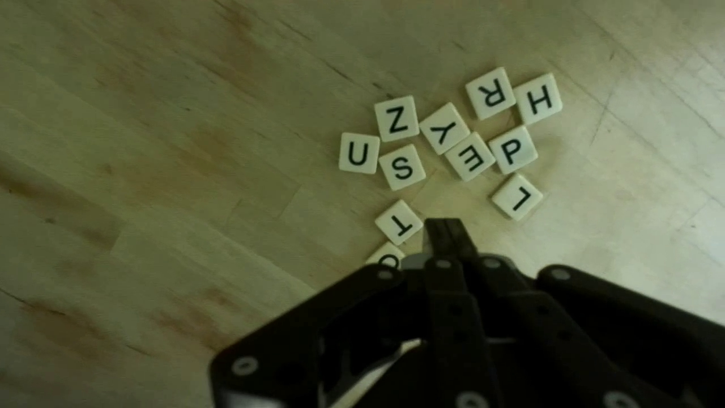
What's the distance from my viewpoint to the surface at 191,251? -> 0.226 m
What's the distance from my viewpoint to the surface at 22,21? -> 0.188 m
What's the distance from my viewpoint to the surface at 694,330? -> 0.096 m
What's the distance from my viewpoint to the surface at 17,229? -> 0.221 m
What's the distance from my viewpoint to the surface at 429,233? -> 0.153 m
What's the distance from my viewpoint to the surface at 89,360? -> 0.250 m
